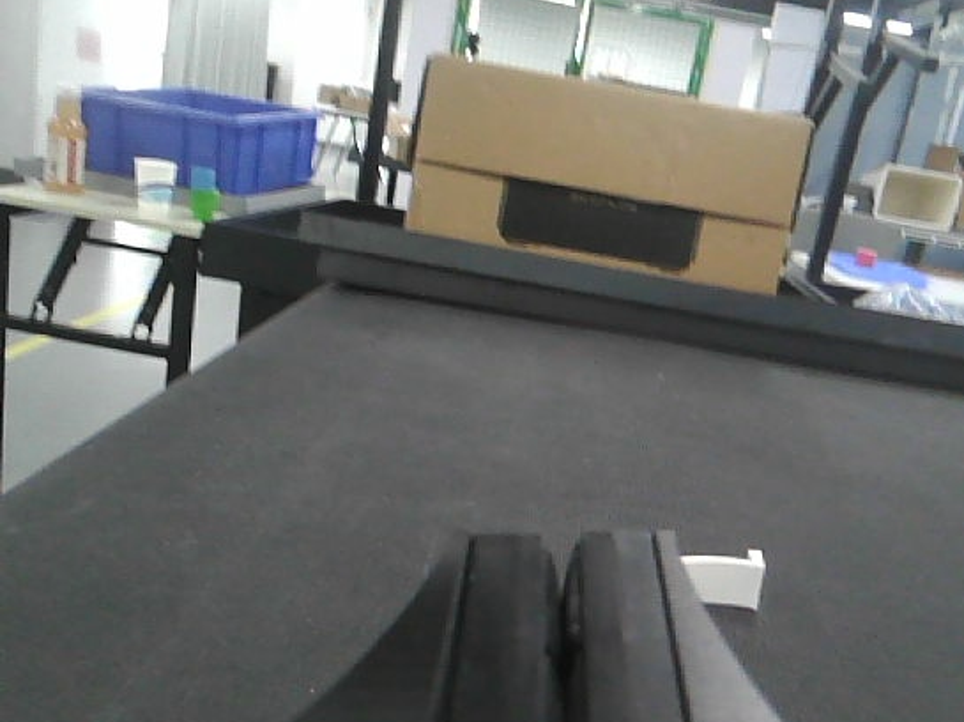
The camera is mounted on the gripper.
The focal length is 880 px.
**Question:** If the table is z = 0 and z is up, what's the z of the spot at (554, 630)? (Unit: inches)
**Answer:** 7.5

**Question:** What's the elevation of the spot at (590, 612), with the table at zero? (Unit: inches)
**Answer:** 7.6

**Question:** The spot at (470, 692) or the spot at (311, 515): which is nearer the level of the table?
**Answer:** spot at (311, 515)

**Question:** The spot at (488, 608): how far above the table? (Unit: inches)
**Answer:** 7.5

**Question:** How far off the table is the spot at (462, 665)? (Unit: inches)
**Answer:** 7.4

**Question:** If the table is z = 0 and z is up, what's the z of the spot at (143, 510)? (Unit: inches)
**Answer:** 0.0

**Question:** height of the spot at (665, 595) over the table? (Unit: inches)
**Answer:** 7.6

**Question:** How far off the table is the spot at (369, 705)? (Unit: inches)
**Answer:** 7.4

